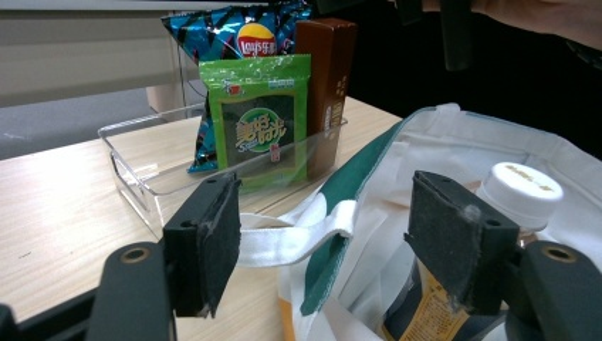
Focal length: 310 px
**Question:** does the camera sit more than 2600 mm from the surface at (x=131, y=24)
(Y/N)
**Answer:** N

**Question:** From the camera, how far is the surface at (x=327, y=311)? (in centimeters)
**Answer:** 22.7 cm

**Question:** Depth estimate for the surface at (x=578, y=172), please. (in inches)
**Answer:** 10.8 in

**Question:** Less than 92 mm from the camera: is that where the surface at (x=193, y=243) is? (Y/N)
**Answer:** Y

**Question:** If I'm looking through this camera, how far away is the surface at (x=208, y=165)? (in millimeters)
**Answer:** 393 mm

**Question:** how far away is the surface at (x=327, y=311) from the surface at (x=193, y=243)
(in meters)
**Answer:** 0.186 m

